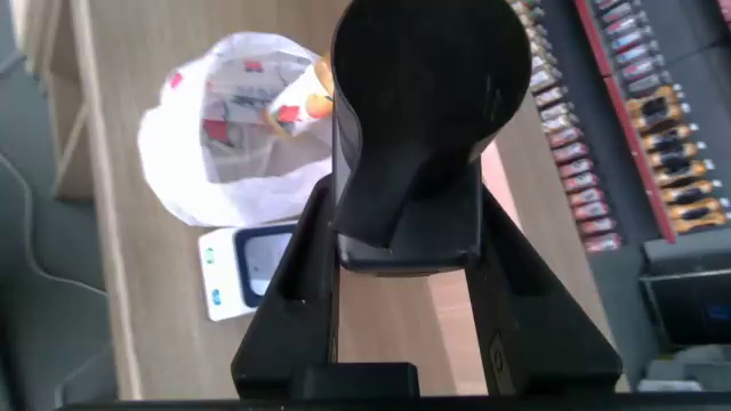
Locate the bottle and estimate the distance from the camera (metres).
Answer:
[299, 102], 0.481 metres

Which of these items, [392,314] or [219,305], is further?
[392,314]

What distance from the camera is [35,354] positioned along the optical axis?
2.602ft

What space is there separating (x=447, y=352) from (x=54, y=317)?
34.23 inches

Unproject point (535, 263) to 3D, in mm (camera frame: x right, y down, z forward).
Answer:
(41, 14, 85)

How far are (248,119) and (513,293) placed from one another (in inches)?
18.84

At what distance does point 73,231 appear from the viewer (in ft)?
2.918

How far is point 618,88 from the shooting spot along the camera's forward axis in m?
1.658

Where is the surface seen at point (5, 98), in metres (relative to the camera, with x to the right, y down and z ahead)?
(-0.862, -0.252, 0.881)

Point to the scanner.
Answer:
(423, 126)

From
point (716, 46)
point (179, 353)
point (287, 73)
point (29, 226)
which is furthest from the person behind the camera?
point (716, 46)

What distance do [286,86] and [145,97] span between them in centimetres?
17.4

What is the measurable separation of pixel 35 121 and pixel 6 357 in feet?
1.811

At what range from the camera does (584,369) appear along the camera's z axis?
64 millimetres

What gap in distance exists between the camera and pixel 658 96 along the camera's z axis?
1599 mm

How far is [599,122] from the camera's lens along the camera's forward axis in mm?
1856

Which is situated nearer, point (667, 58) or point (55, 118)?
point (55, 118)

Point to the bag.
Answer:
(217, 171)

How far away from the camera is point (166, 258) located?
1.294 ft

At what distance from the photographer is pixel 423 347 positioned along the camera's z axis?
60.6cm
